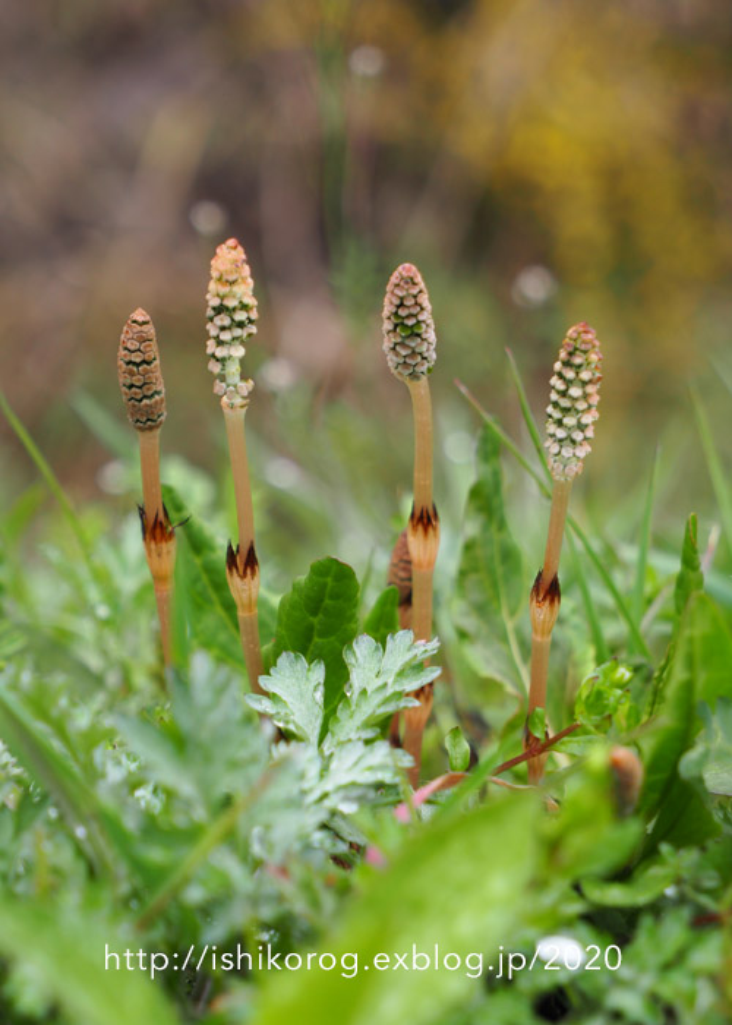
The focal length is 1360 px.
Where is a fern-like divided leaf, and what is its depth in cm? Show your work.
Pixel: (352, 721)
Edges: (305, 803), (403, 630)
Apparent span = √((403 − 305)² + (803 − 630)²) = 199 px
True span ≈ 3.7 cm
Depth = focal length × true span / apparent span = 1360 × 3.7 / 199 = 25.3 cm
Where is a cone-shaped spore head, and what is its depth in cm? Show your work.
Pixel: (230, 321)
Edges: (230, 239), (232, 407)
Apparent span = √((232 − 230)² + (407 − 239)²) = 168 px
True span ≈ 3.1 cm
Depth = focal length × true span / apparent span = 1360 × 3.1 / 168 = 25.1 cm
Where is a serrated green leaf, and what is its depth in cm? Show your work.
Pixel: (489, 577)
Edges: (483, 428), (498, 680)
Apparent span = √((498 − 483)² + (680 − 428)²) = 252 px
True span ≈ 5.9 cm
Depth = focal length × true span / apparent span = 1360 × 5.9 / 252 = 31.8 cm
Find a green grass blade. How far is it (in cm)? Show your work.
Pixel: (644, 543)
Edges: (636, 621), (656, 448)
Apparent span = √((656 − 636)² + (621 − 448)²) = 174 px
True span ≈ 4.0 cm
Depth = focal length × true span / apparent span = 1360 × 4.0 / 174 = 31.3 cm
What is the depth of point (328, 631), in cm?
27.7
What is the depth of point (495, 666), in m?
0.32
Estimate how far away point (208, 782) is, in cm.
22.4
